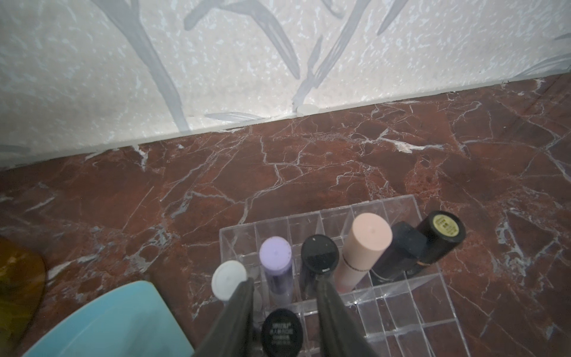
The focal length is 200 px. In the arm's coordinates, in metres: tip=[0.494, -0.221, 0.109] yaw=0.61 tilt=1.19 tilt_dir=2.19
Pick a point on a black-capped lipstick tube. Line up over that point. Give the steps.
Black-capped lipstick tube: pixel (281, 332)
Going straight down, the gripper lands at: (288, 322)
Gap right in the picture ≈ -0.001 m
Gap up in the picture ≈ -0.014 m
Picture right, in the arm's axes = (cos(yaw), sin(yaw)) = (cos(0.61), sin(0.61)) = (0.820, 0.573)
Picture up, in the arm's axes = (-sin(yaw), cos(yaw)) = (-0.573, 0.820)
Move = gap right · picture right + gap up · picture up = -0.001 · (0.820, 0.573) + (-0.014) · (-0.573, 0.820) = (0.007, -0.012) m
Goal = tip + move = (0.494, -0.221) + (0.007, -0.012) = (0.501, -0.233) m
Length of the move = √(0.007² + (-0.012)²) = 0.014 m
Lined up before the move (within 0.02 m)? 0.014 < 0.02, so yes
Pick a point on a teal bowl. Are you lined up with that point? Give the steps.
Teal bowl: pixel (107, 325)
Going straight down, the gripper lands at: (288, 322)
Gap right in the picture ≈ -0.152 m
Gap up in the picture ≈ -0.001 m
Picture right, in the arm's axes = (cos(yaw), sin(yaw)) = (cos(0.61), sin(0.61)) = (0.820, 0.573)
Picture up, in the arm's axes = (-sin(yaw), cos(yaw)) = (-0.573, 0.820)
Move = gap right · picture right + gap up · picture up = -0.152 · (0.820, 0.573) + (-0.001) · (-0.573, 0.820) = (-0.124, -0.088) m
Goal = tip + move = (0.494, -0.221) + (-0.124, -0.088) = (0.370, -0.309) m
Length of the move = √((-0.124)² + (-0.088)²) = 0.152 m
Lined up (within 0.02 m)? 0.152 ≥ 0.02, so no
